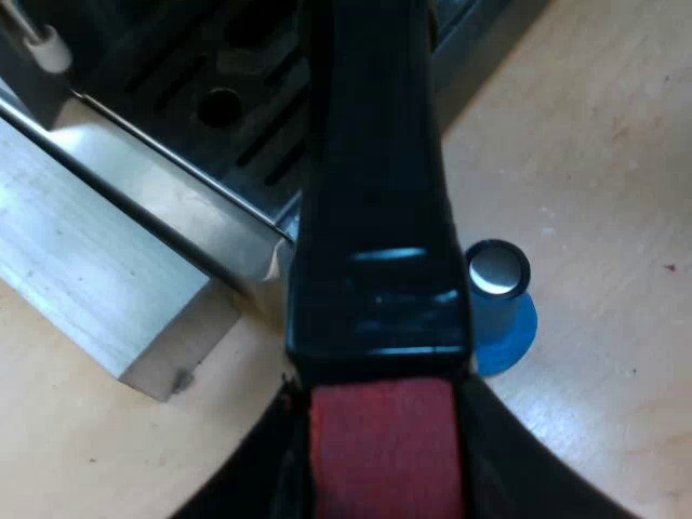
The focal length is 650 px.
1. How far from the camera would you say the drip tray seen at (233, 119) is?
278 millimetres
2. How far is the desk seen at (606, 161) from where the picture was taken?
319 millimetres
3. Which is nearer in depth, the handle seen at (373, 216) or the blue tamper seen at (500, 297)?
The handle
4. Between the drip tray seen at (233, 119) and the handle seen at (373, 216), what's the distance?
196 millimetres
5. At what distance from the camera does point (400, 29) appear?
114 millimetres
